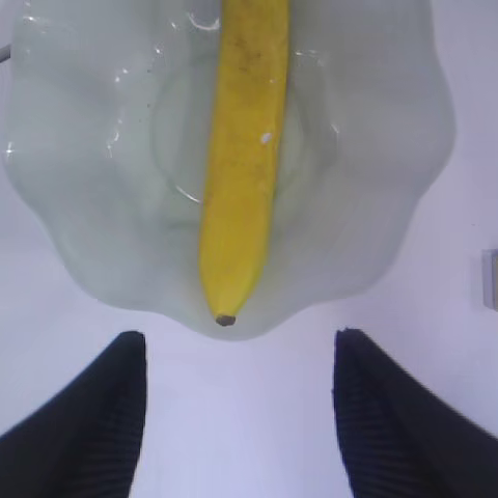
The side-to-side move that centers the gripper on the banana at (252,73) is 0.007 m right.
The remaining forward travel before the fingers are even with the banana is 0.168 m.
In the gripper's frame, the plate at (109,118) sits relative to its pointing line, up or down, at 0.028 m up.
The forward offset of the plate from the gripper's fingertips along the tool axis is 0.194 m.
Centering the tool tip on the plate calls for a sideways translation of 0.073 m left.
In the gripper's frame, the banana sits relative to its pointing line, up or down, at 0.055 m up.
